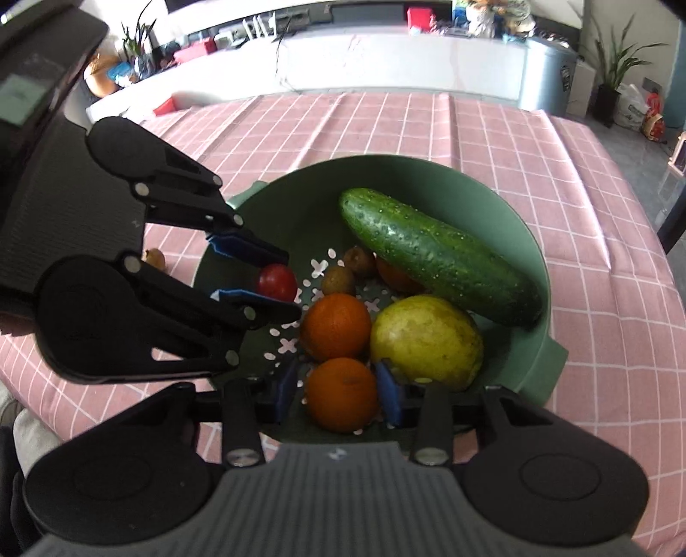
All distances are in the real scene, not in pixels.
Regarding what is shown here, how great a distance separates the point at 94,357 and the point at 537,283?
0.20 m

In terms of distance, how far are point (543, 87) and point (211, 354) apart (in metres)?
1.53

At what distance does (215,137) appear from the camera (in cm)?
44.0

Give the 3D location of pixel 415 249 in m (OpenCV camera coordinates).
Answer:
(0.041, -0.020, 0.167)

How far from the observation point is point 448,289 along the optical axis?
157 mm

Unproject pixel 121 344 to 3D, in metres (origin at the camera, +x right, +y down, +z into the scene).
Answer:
(-0.073, 0.019, 0.089)

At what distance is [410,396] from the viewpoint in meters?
0.10

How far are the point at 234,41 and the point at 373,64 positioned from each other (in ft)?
2.93

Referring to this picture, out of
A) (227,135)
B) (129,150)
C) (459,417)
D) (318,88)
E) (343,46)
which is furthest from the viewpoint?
(318,88)

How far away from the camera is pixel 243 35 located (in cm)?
142.3

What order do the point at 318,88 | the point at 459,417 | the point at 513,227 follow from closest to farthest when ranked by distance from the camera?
the point at 459,417 → the point at 513,227 → the point at 318,88

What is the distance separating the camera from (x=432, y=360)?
0.495ft

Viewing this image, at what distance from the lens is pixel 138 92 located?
5.142 ft

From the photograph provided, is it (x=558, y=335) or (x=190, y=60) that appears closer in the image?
(x=558, y=335)

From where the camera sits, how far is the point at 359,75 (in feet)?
4.50

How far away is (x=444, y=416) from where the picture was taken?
76 mm

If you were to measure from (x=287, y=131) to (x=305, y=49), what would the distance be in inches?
52.19

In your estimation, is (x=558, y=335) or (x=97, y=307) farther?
(x=558, y=335)

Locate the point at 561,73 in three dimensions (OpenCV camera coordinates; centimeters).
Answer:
(92.8, -88.8, 85.9)

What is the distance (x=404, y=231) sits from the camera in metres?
0.17

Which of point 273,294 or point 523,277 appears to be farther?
point 273,294

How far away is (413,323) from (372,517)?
129 millimetres

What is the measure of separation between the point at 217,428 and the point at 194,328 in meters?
0.11
